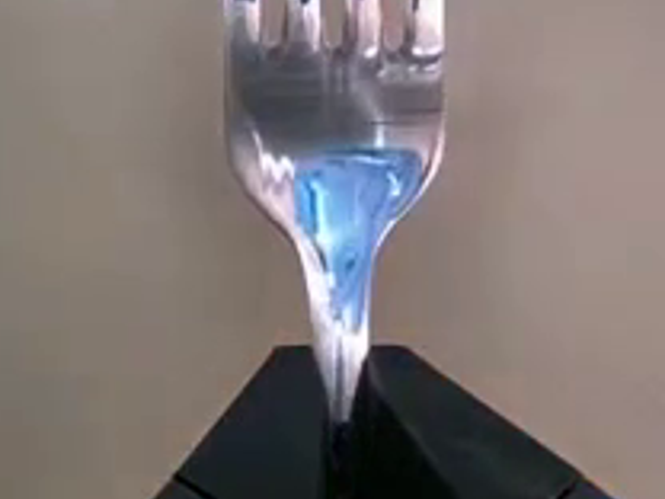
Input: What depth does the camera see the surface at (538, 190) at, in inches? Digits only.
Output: 5.1
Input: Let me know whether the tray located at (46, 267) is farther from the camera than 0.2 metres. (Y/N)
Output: N
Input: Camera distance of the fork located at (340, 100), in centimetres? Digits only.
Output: 11.0
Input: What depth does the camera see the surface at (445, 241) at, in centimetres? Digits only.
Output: 12.9
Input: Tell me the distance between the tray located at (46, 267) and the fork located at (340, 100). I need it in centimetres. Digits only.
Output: 4.2
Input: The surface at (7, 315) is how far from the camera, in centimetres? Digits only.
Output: 12.3
